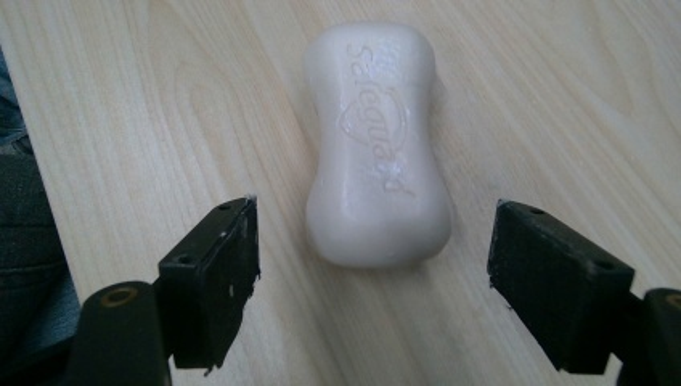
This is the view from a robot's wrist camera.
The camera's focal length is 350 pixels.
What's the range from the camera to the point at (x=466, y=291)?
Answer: 13.4 cm
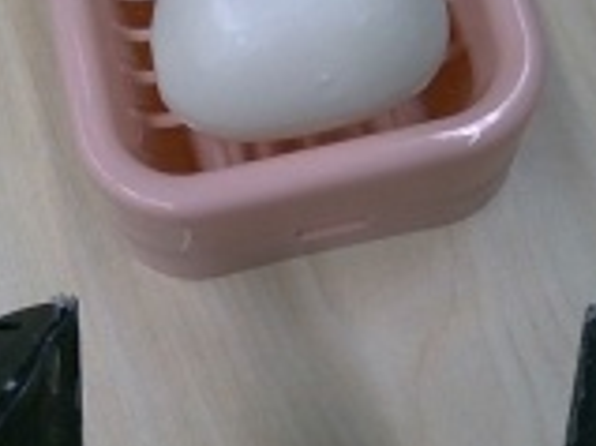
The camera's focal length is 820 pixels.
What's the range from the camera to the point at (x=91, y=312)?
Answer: 16.4 cm
